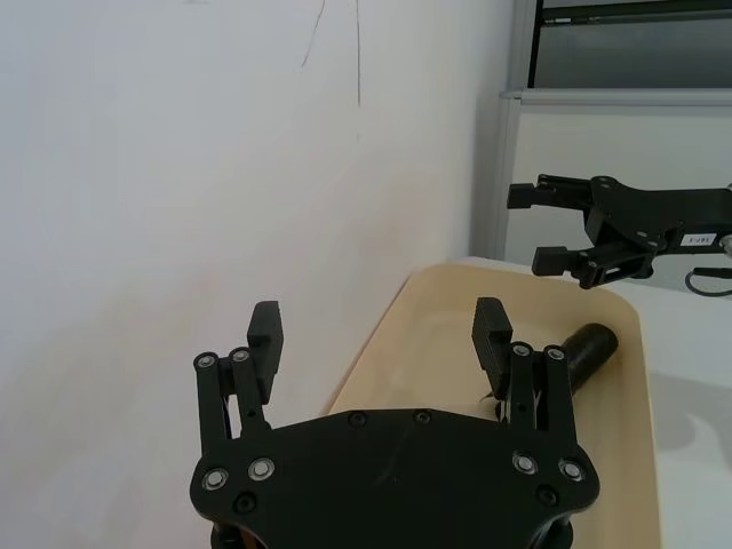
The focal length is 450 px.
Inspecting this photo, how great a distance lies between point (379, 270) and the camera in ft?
1.684

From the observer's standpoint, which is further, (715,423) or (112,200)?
(715,423)

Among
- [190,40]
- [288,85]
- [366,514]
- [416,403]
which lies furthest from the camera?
[416,403]

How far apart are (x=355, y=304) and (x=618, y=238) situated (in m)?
0.253

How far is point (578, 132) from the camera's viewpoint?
808 mm

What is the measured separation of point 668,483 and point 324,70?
0.496m

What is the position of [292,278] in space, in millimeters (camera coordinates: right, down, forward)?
(-55, 2, 343)

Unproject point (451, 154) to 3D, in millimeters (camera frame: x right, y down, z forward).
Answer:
(140, -196, 729)

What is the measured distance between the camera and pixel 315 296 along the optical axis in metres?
0.382

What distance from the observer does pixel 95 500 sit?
0.196 metres

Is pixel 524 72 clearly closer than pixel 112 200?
No

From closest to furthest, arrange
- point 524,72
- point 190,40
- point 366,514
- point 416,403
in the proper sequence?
point 366,514 → point 190,40 → point 416,403 → point 524,72

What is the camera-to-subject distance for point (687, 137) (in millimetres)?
749

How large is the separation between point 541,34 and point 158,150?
114.1cm

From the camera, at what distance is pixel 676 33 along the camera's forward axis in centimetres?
97.3

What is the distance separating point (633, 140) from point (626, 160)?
36 millimetres

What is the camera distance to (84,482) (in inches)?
7.43

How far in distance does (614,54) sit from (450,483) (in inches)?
47.98

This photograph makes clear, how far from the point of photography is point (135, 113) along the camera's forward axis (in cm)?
19.4

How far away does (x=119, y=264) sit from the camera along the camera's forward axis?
19.4 cm

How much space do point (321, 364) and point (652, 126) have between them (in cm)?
72.1

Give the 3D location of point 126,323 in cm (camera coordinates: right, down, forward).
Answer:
(-10.7, 2.1, 20.1)

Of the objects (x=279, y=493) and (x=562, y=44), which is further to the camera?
(x=562, y=44)
